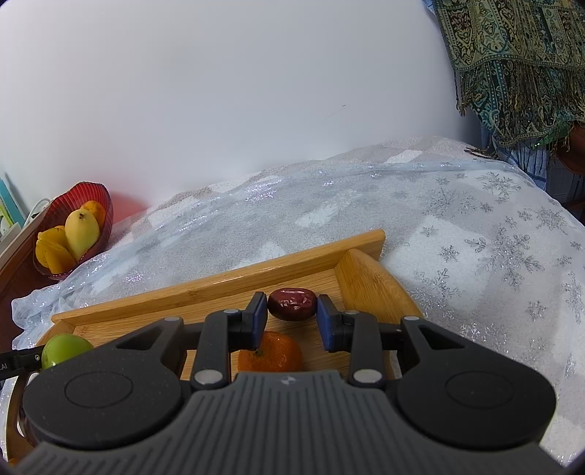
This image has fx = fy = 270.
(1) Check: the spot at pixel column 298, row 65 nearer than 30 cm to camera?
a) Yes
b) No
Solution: b
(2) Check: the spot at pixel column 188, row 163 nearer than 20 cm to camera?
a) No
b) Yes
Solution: a
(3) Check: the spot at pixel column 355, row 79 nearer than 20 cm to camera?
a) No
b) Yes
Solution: a
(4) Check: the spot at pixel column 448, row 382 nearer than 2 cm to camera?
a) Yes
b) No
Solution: b
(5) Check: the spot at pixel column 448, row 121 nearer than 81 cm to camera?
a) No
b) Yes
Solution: b
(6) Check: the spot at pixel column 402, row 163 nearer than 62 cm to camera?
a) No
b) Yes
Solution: b
